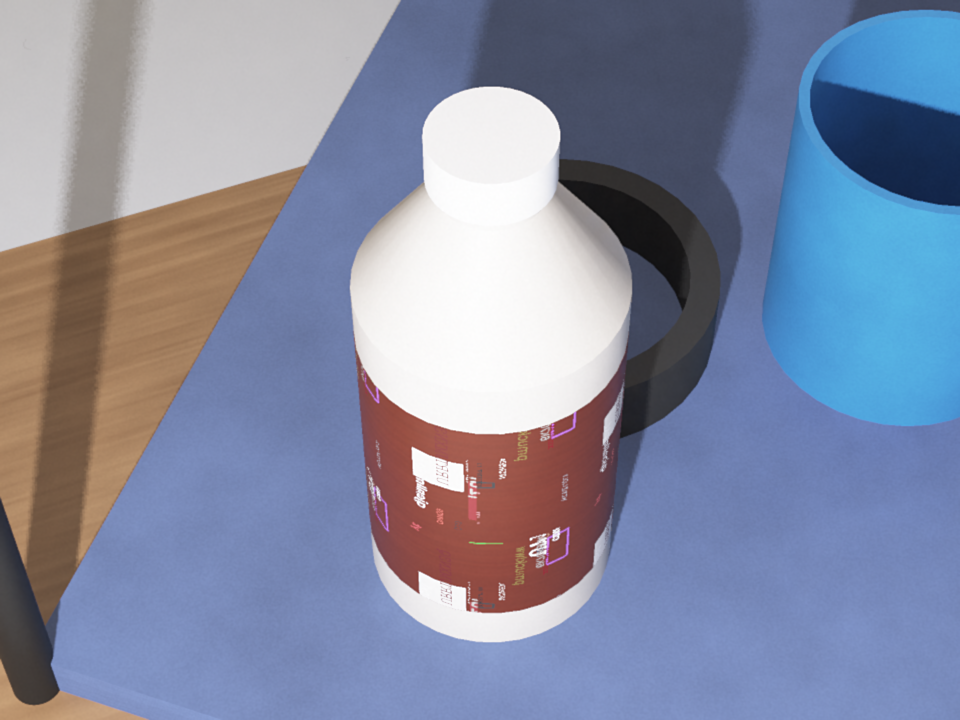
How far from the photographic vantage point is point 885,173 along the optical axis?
0.599 m

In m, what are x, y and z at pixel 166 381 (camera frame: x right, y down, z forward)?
(-0.097, 0.007, 0.604)

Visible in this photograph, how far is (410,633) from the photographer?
0.531 m

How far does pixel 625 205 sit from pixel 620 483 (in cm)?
9.4

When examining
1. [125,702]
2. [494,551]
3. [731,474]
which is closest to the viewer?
[494,551]

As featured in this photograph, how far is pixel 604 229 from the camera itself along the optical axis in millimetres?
463

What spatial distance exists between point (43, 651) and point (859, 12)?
1.187 feet

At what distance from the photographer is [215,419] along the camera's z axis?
57.7 cm

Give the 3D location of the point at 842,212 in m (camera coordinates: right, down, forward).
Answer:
(0.097, -0.039, 0.521)

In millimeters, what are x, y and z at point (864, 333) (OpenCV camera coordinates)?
(108, -7, 548)

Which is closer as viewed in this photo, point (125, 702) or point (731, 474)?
point (125, 702)

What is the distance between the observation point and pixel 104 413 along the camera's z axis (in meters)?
0.596

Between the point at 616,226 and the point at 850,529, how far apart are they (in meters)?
0.126

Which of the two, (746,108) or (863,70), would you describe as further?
(746,108)

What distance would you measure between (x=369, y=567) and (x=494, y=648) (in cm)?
4.3

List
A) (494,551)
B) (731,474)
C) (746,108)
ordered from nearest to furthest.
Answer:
(494,551)
(731,474)
(746,108)

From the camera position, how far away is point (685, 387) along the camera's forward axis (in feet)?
1.886

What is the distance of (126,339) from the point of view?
615 mm

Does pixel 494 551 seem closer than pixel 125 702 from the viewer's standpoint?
Yes

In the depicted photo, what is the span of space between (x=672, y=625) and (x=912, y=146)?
16.8cm

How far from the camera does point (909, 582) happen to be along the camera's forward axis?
0.541 meters

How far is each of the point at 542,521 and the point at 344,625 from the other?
0.076m

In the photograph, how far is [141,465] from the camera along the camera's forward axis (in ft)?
1.858
